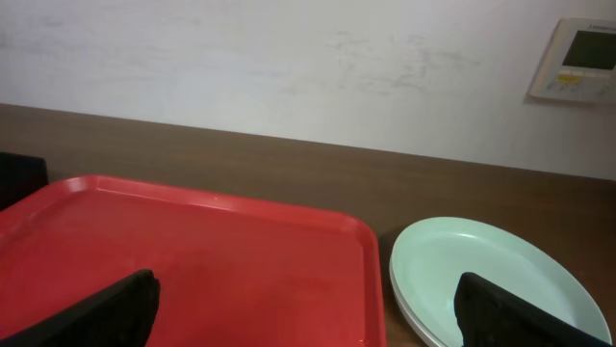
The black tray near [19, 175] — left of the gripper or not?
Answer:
Yep
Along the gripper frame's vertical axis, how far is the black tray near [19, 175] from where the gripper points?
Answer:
Down by 0.086 meters
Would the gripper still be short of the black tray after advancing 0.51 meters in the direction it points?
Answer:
Nope
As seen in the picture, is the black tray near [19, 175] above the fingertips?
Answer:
Yep
